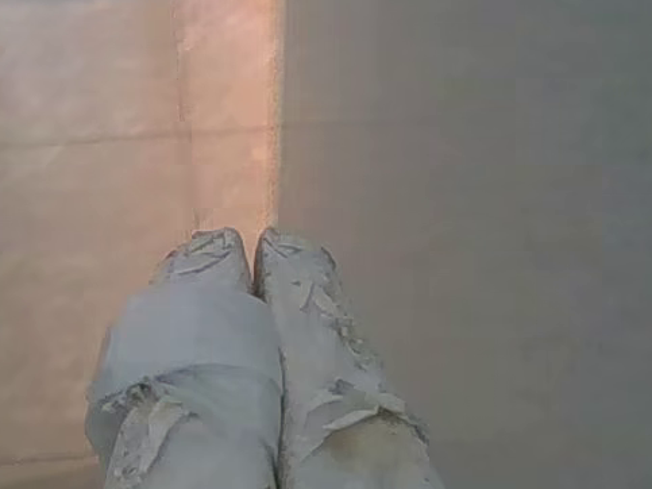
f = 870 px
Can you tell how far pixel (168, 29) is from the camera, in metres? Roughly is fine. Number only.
1.66
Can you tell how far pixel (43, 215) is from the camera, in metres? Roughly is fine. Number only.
1.21
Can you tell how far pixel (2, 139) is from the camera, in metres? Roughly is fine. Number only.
1.35
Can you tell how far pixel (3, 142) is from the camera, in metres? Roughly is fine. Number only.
1.35
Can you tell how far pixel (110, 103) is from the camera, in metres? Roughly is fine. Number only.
1.45
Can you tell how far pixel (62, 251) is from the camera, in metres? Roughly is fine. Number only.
1.15
